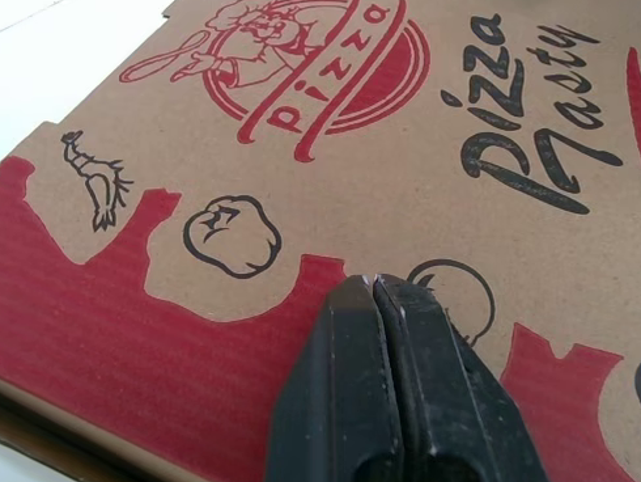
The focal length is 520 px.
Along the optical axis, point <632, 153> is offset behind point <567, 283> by 2.2 centimeters.
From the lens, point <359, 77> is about 14.6 centimeters away.
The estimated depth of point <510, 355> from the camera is 9.2 centimeters.
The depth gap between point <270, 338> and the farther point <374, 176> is 2.7 centimeters.
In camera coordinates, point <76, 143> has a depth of 13.1 centimeters.
